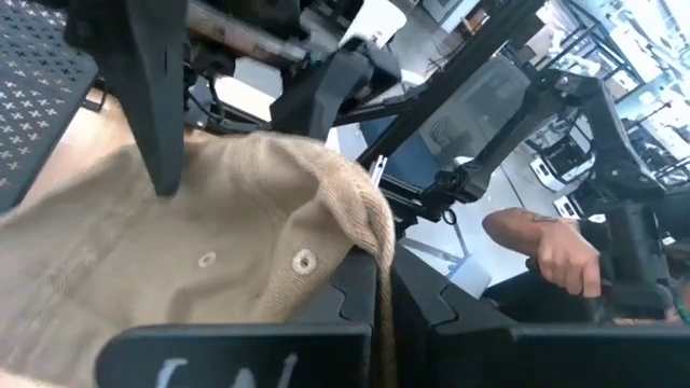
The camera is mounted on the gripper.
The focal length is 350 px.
Operator: Need depth of the spot at [210, 93] from the camera.
A) 1290 mm
B) 596 mm
Robot: B)
Operator: How far does the camera sit from the spot at [304, 110]?
A) 173 mm
B) 117 mm
Robot: A)
Operator: So how far away from us is the spot at [387, 16] in this picture?
A) 7088 mm
B) 3303 mm
Robot: B)
Operator: Estimate the camera's range to the spot at [391, 28].
A) 3372 mm
B) 5024 mm
C) 11152 mm
D) 7485 mm
Robot: A)
Operator: Which is at a greater distance from the camera, the spot at [342, 25] or the spot at [59, 81]?
A) the spot at [59, 81]
B) the spot at [342, 25]
Robot: B)
Operator: Any idea how far the spot at [391, 28] is from the spot at [387, 16]?
A) 117 mm
B) 31 mm
C) 228 mm
D) 60 mm
Robot: A)
Operator: Find out if the spot at [342, 289] is farther than 34 mm from the camera
A) No
B) Yes
Robot: B)
